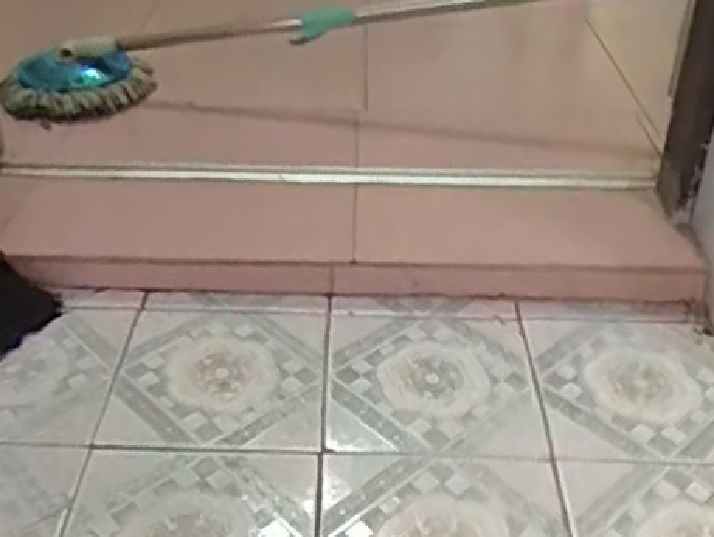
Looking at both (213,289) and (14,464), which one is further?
(213,289)

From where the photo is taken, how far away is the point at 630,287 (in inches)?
39.29

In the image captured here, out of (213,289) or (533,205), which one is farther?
(533,205)

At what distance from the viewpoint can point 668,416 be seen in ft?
2.790

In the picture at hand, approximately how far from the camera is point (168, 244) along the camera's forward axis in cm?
115.9

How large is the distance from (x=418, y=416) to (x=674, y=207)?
42.7 centimetres

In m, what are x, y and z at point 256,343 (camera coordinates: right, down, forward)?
(-0.104, 0.078, 0.932)

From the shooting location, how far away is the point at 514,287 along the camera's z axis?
1014 mm

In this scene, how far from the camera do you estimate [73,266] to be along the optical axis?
1002 mm

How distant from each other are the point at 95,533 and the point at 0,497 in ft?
0.316

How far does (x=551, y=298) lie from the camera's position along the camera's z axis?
1007mm

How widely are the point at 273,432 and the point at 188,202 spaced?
0.432m

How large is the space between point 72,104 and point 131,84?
96 millimetres

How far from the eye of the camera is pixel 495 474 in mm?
782

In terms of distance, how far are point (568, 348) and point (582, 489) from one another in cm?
19.4

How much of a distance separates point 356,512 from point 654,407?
1.027ft

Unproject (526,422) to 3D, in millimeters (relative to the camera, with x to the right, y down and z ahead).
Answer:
(159, 144, 844)

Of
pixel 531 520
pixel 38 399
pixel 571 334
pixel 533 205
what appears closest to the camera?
pixel 531 520

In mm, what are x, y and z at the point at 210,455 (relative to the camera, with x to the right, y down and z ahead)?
(-130, 166, 797)

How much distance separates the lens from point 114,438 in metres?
0.815

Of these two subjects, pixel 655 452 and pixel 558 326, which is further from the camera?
pixel 558 326

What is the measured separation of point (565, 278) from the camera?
3.313 feet

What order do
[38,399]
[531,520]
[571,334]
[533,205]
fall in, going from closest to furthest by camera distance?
1. [531,520]
2. [38,399]
3. [571,334]
4. [533,205]
